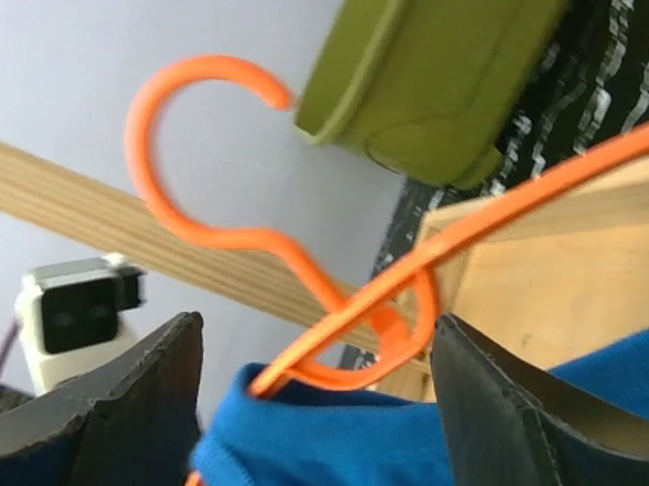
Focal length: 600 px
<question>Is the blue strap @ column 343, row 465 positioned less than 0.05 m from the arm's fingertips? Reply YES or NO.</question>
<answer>NO</answer>
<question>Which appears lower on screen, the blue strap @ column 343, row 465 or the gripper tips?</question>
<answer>the blue strap @ column 343, row 465</answer>
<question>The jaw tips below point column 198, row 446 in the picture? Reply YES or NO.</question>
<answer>NO</answer>
